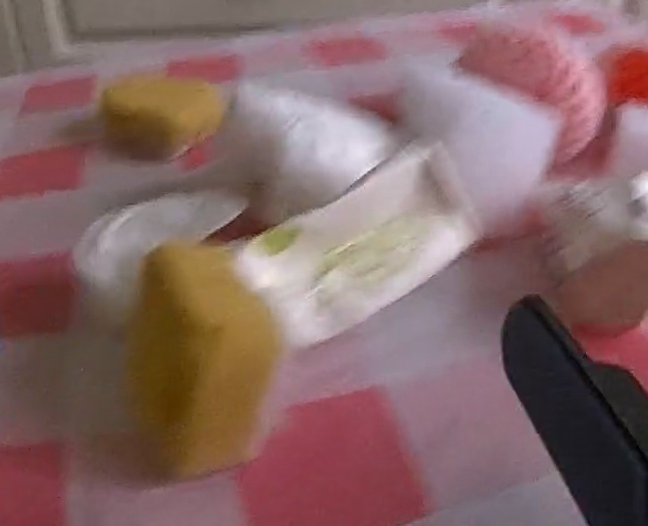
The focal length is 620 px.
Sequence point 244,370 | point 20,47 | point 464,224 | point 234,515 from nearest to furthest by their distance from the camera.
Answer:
point 244,370 → point 234,515 → point 464,224 → point 20,47

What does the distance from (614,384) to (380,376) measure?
143mm

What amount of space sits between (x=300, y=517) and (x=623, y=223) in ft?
0.500

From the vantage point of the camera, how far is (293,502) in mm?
190

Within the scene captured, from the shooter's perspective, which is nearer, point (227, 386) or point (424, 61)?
point (227, 386)

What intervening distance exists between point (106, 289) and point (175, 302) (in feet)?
0.194

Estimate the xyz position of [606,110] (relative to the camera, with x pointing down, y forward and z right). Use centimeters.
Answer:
(-8.1, 32.5, 16.7)

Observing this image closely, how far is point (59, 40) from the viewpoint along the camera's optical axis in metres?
0.751

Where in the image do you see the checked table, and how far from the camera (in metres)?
(353,485), 0.195 metres

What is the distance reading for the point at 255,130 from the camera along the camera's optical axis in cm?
24.5

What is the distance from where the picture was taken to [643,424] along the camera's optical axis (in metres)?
0.081

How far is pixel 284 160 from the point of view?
247 millimetres

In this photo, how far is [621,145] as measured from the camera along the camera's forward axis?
0.268m

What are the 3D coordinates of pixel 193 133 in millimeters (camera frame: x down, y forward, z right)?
(-74, 344, -75)

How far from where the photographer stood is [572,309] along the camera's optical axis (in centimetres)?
23.7

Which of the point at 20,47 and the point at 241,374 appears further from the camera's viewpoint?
the point at 20,47

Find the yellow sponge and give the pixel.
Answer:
(198, 371)

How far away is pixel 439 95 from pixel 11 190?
0.244 m

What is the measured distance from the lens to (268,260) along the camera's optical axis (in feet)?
0.699
